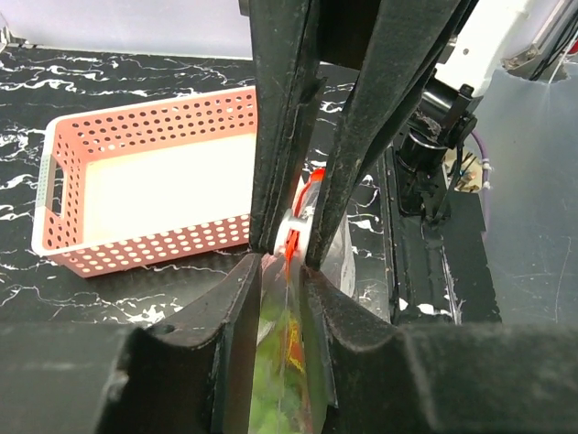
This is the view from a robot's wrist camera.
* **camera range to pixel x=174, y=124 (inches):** 20.2
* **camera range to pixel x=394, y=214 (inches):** 19.4
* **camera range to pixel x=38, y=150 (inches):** 21.2
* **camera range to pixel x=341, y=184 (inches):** 3.7
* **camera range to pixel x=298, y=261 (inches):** 4.2
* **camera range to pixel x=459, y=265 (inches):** 17.8
